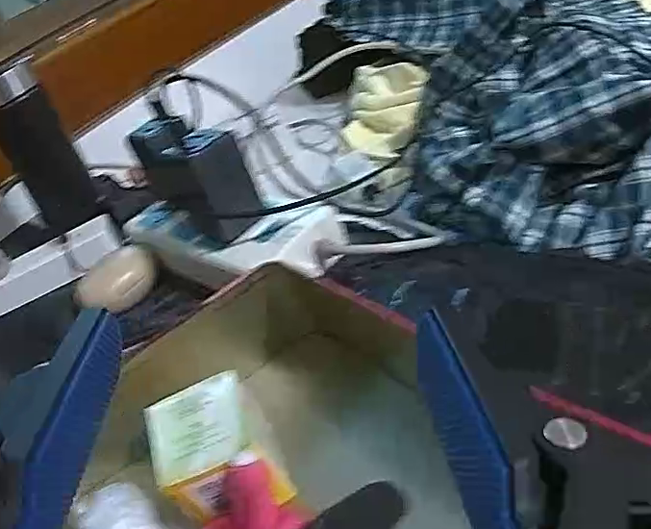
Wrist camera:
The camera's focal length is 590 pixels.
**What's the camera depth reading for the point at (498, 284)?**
Estimated at 31.4cm.

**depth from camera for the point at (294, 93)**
It's 79.0cm away.

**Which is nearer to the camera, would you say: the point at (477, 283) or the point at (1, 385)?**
The point at (477, 283), by the look of it.

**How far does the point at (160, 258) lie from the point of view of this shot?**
Looks like 44.1cm.

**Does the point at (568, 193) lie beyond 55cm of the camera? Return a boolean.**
False

